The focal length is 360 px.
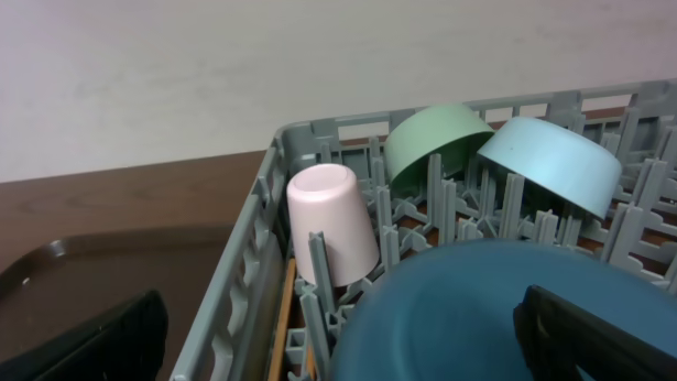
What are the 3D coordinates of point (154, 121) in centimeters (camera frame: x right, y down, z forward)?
(-31.2, -11.7, 60.1)

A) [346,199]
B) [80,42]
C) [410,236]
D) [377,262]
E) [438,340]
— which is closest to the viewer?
[438,340]

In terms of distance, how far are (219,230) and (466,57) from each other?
44.3 centimetres

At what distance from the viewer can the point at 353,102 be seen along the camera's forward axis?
58.7 cm

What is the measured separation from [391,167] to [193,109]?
0.39 meters

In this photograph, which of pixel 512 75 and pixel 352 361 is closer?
pixel 352 361

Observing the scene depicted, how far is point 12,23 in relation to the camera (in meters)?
0.52

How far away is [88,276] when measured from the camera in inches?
15.05

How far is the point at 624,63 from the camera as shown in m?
0.56

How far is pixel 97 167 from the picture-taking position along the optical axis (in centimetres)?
64.4

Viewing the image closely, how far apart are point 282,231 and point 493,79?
434mm

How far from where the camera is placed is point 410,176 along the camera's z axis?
400mm

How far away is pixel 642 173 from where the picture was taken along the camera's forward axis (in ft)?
0.93

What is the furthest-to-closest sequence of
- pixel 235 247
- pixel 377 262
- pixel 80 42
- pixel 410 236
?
1. pixel 80 42
2. pixel 410 236
3. pixel 377 262
4. pixel 235 247

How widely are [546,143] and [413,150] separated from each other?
0.11 meters

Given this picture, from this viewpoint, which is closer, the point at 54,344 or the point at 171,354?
the point at 54,344

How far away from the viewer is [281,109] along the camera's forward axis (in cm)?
59.2

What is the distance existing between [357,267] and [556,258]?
0.481 ft

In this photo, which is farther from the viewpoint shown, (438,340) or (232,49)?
(232,49)

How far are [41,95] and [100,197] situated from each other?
0.675 ft

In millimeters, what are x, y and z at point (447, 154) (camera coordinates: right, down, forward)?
(122, -40, 400)

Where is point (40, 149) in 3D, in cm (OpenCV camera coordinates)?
(-53.0, -7.3, 62.4)

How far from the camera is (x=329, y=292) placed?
0.27 meters
